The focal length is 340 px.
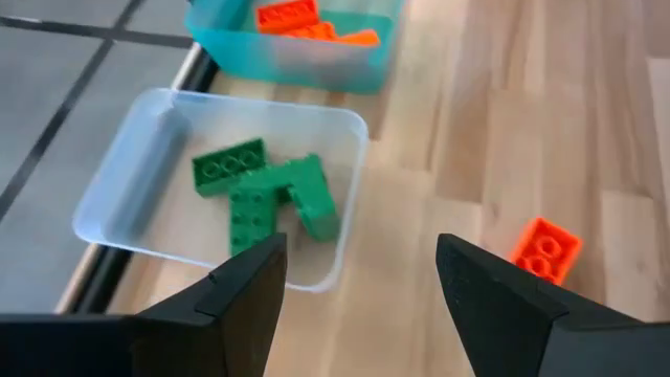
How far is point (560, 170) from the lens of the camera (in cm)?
27.2

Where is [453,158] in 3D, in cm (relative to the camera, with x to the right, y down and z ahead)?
(9.9, -2.8, 28.7)

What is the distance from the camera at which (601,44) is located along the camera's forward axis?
1.037ft

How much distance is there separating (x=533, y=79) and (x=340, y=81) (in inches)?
6.98

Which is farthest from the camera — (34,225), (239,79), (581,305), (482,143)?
(34,225)

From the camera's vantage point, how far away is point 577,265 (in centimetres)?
24.3

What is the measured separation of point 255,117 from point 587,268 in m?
0.295

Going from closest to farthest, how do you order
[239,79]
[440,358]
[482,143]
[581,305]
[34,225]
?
[581,305] < [440,358] < [482,143] < [239,79] < [34,225]

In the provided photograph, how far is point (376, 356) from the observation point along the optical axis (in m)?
0.235

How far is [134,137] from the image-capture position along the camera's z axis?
26.6 cm

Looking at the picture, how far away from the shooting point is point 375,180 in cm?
28.7

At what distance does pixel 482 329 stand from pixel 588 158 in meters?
0.262

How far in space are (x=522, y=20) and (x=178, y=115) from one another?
34.5 centimetres

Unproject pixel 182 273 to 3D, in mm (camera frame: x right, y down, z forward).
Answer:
(-125, 66, 273)

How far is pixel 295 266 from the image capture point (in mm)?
265

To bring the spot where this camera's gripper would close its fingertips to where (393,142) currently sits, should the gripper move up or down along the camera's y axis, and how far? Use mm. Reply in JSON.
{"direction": "up", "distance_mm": 62}

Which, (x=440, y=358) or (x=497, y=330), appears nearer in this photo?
(x=497, y=330)

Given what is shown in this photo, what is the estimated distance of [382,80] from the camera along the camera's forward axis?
316mm

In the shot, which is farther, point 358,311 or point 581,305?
point 358,311

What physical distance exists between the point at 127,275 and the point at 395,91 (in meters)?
0.284

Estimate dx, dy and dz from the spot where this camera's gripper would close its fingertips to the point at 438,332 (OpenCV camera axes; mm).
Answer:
(60, 79, 127)

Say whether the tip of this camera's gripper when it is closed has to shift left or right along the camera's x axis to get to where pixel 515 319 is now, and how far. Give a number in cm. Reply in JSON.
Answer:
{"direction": "right", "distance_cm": 2.7}

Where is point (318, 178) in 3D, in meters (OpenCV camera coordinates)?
(-0.013, -0.009, 0.227)

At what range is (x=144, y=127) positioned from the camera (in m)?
0.274

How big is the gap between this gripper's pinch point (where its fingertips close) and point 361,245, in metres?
0.159

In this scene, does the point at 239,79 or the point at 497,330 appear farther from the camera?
the point at 239,79

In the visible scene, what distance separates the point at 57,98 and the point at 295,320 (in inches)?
73.55
